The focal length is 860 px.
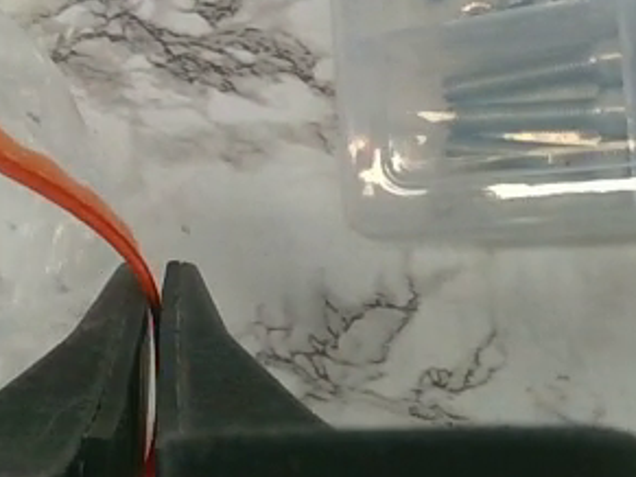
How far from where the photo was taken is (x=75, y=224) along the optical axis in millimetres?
322

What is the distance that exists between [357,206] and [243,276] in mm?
47

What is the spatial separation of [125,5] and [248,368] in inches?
9.46

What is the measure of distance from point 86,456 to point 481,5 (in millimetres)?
198

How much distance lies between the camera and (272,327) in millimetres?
279

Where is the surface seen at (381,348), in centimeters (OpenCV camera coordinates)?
(1.8, 3.2, 26.1)

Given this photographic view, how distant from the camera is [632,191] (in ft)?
0.71

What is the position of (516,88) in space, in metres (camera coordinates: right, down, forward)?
(0.052, -0.040, 0.233)

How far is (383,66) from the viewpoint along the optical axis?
25.7cm

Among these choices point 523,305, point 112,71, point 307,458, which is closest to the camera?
point 307,458

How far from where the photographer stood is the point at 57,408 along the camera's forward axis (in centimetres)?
8.3

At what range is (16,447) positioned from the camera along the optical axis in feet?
0.24

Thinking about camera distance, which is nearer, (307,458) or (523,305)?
(307,458)

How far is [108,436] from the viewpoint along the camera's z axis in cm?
7.7

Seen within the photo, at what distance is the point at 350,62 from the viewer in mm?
263

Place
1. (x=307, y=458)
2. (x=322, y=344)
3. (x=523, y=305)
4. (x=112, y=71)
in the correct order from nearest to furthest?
(x=307, y=458)
(x=523, y=305)
(x=322, y=344)
(x=112, y=71)

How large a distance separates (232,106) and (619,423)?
147 millimetres

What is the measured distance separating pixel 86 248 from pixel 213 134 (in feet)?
0.24

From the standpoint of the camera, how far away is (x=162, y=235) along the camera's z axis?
300 millimetres

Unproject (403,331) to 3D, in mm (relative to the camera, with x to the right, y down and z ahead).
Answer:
(24, 26, 257)

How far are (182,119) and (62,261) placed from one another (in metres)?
0.08

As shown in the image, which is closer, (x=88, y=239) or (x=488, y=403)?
(x=488, y=403)

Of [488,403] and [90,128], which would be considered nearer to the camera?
[488,403]
